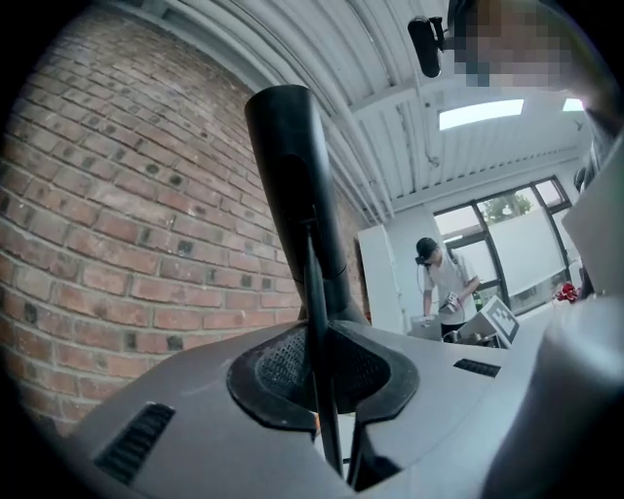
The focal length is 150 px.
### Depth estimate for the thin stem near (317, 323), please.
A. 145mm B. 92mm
B.

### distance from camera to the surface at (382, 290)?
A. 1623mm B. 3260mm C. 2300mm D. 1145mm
D.

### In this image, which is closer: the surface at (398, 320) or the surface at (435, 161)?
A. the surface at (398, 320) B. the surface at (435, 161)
A.

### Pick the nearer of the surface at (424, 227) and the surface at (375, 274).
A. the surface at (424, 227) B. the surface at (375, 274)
B.

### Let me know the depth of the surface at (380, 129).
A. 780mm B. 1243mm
B.

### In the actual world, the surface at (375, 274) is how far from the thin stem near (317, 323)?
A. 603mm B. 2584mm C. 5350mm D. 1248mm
D.

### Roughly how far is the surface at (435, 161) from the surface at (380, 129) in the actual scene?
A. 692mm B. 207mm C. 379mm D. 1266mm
A.

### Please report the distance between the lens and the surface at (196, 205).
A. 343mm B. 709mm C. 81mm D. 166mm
A.

